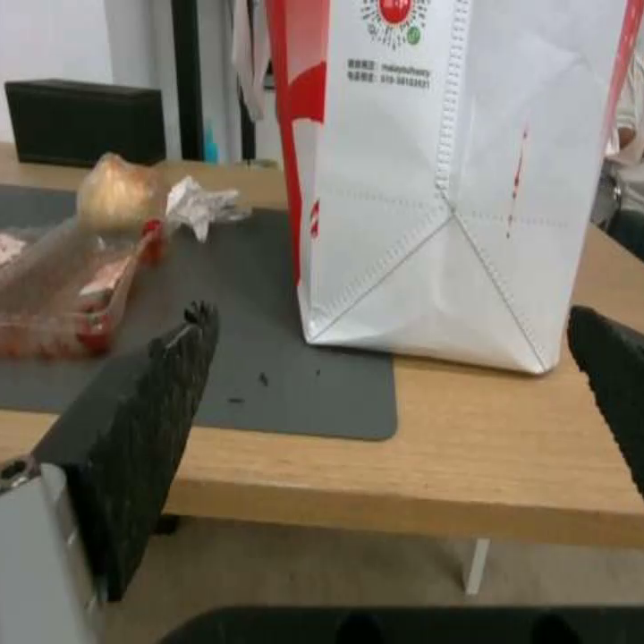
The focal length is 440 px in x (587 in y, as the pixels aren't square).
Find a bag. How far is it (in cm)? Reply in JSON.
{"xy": [444, 123], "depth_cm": 30.5}
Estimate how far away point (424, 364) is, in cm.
36.6
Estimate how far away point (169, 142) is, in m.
1.025
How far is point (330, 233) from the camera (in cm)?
33.6
